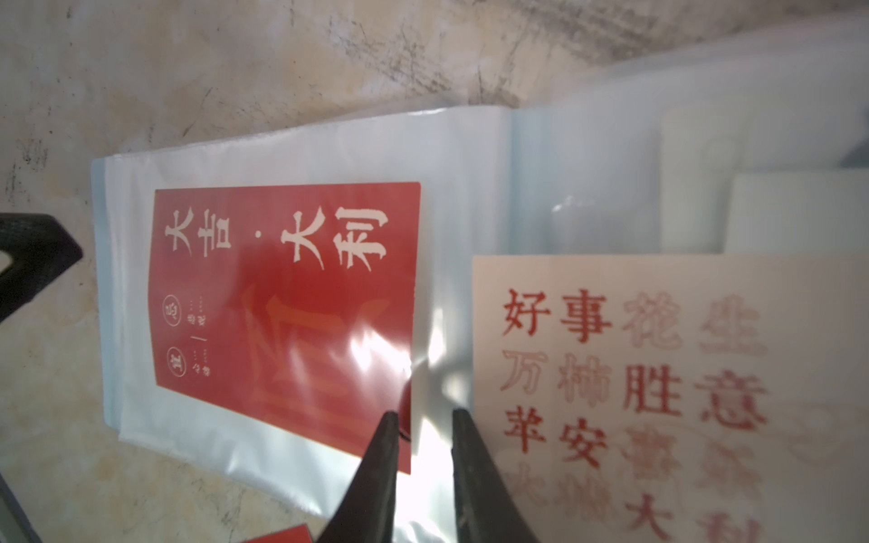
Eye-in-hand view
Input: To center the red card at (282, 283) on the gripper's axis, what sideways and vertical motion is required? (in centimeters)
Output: 5.8 to the left; 2.5 up
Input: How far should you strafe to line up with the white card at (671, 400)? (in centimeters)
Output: 5.8 to the right
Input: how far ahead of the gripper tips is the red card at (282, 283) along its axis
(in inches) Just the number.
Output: 1.7
